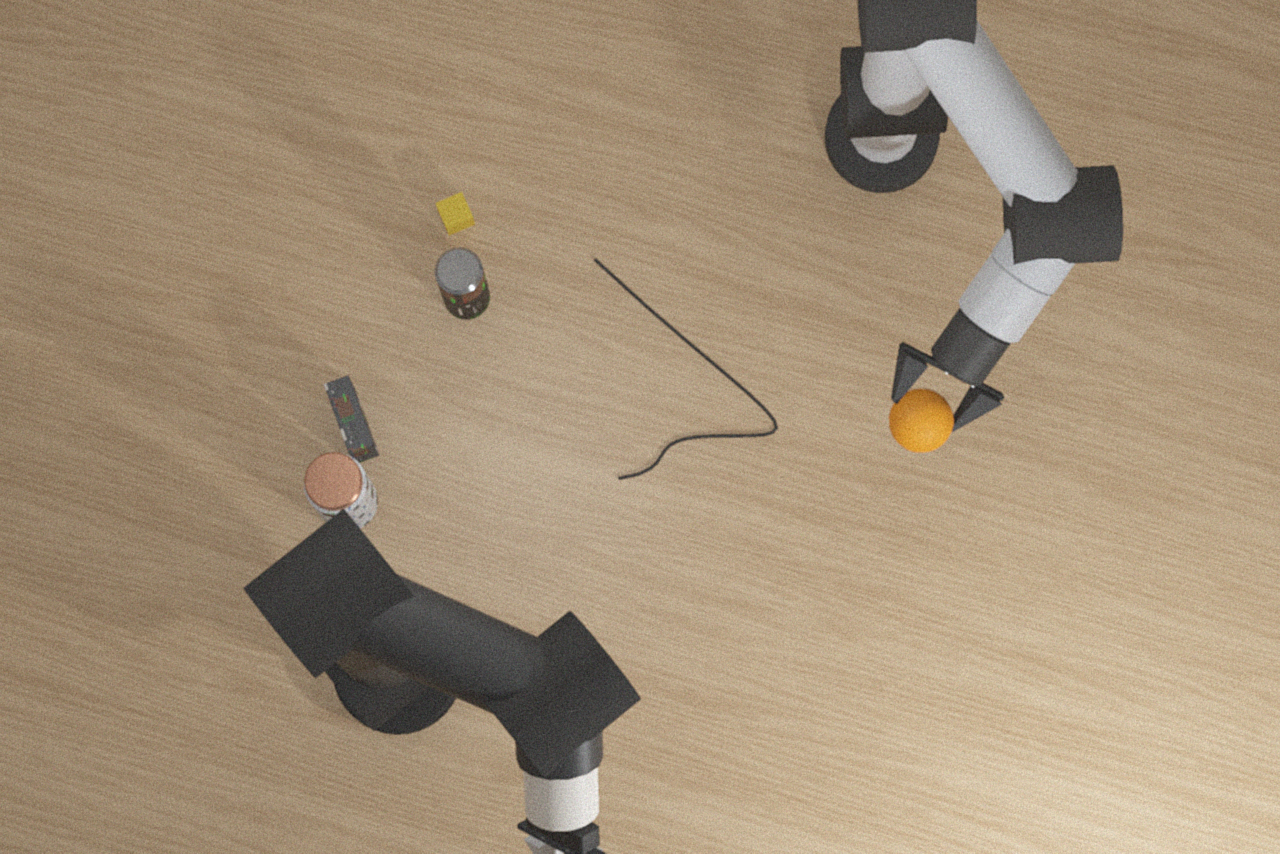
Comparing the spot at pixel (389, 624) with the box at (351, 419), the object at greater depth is the box at (351, 419).
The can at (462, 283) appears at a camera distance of 3.12 meters.
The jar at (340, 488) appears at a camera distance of 3.07 meters.
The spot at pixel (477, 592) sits 3.20 meters from the camera.
